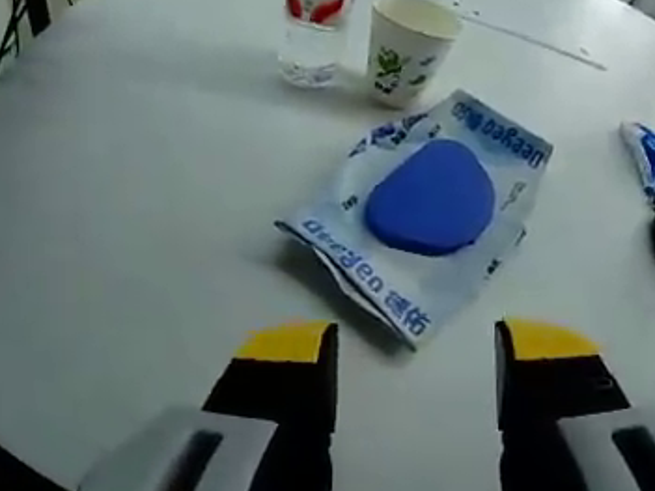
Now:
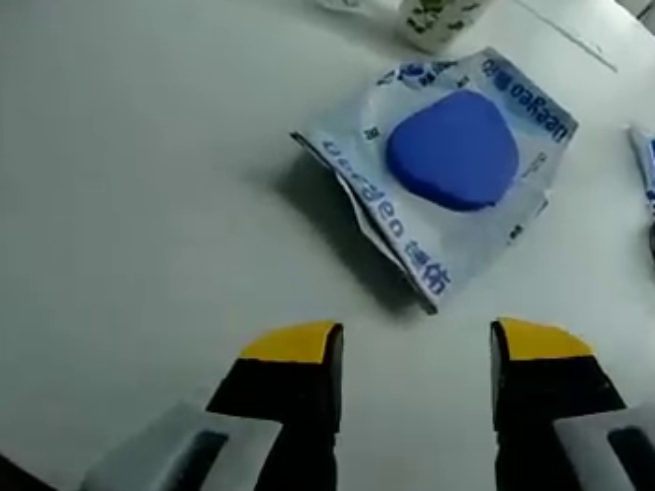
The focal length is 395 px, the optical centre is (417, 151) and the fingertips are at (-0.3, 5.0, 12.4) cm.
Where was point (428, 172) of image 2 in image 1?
[404, 227]
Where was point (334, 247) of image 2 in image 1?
[326, 302]
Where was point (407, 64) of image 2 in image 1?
[378, 127]
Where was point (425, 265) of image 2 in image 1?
[406, 310]
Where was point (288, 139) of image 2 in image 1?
[272, 226]
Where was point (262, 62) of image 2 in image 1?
[246, 155]
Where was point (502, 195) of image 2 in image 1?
[481, 231]
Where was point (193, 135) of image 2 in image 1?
[195, 231]
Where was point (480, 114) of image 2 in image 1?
[452, 159]
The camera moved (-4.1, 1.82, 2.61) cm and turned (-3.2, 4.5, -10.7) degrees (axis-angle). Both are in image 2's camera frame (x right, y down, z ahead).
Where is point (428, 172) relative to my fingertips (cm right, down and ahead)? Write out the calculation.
Match in image 1: (404, 227)
Lens distortion: small
Corrected for the turn = (404, 227) rotated by (3.2, -4.5, 10.7) degrees = (361, 198)
Parallax in x = 361 − 428 = -67 px
Pixels from centre = 361 − 417 = -56 px
Depth = (focal length × move right − pixels from centre × move ahead) ÷ parallax = (395 × (-4.1) − (-56) × 2.61) ÷ (-67) = (-1619.5 − (-146.16)) ÷ (-67) = -1473.34 ÷ (-67) = 22.0 cm
Right of the camera = (x − centre x) × depth ÷ focal length = (428 − 417) × 22.0 ÷ 395 = 0.6 cm
Down from the camera = (y − centre y) × depth ÷ focal length = (172 − 151) × 22.0 ÷ 395 = 1.2 cm
From the fingertips = (right, down, depth) − fingertips = (0.6, 1.2, 22.0) − (-0.3, 5.0, 12.4) = (0.9, -3.8, 9.6) cm
Between the fingers? no
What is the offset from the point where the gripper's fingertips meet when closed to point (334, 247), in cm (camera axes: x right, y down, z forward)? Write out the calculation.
Match in image 1: (326, 302)
Lens distortion: too large to triangulate
Depth by eye ≈ 17.6 cm
Right of the camera ≈ -3.8 cm
Down from the camera ≈ 4.4 cm
From the fingertips = (right, down, depth) − fingertips = (-3.8, 4.4, 17.6) − (-0.3, 5.0, 12.4) = (-3.5, -0.6, 5.2) cm
Between the fingers? no
